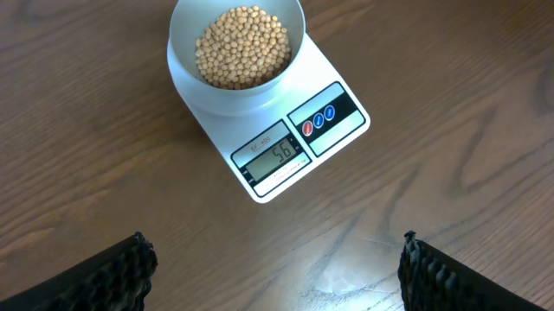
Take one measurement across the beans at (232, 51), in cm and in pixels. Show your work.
Real size ≈ 9.6 cm
Edges: (197, 66), (287, 30)
Apparent size = √((287 − 197)² + (66 − 30)²) = 97 px
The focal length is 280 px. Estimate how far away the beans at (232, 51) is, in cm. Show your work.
Depth = focal length × real size ÷ apparent size = 280 × 9.6 ÷ 97 = 27.7 cm
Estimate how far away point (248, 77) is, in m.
0.276
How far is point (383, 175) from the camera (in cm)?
30.7
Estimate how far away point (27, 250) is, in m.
0.300
